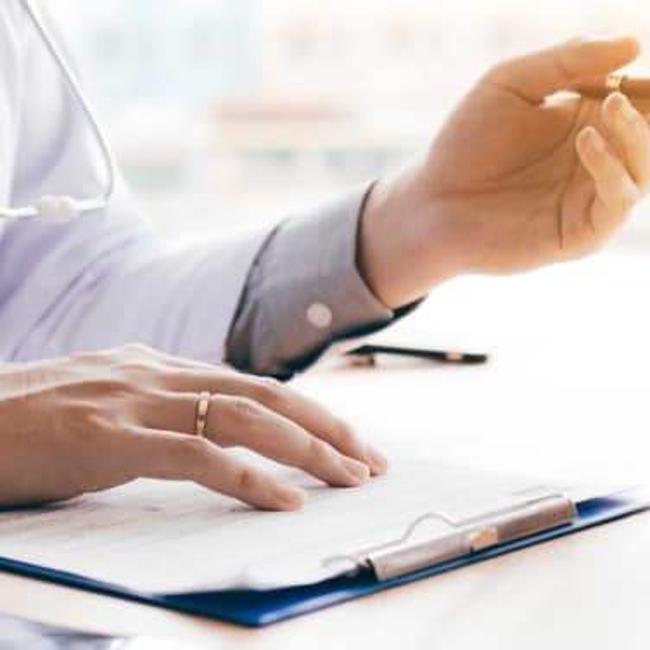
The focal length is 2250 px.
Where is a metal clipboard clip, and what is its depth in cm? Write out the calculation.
Pixel: (460, 536)
Edges: (325, 564), (574, 505)
Size in pixels = sqrt((574 - 325)^2 + (564 - 505)^2) = 256 px
True size: about 10.4 cm
Depth = focal length * true size / size in pixels = 2250 * 10.4 / 256 = 91.4 cm
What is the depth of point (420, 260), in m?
1.251
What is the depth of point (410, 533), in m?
0.908
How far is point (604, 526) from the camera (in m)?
0.954
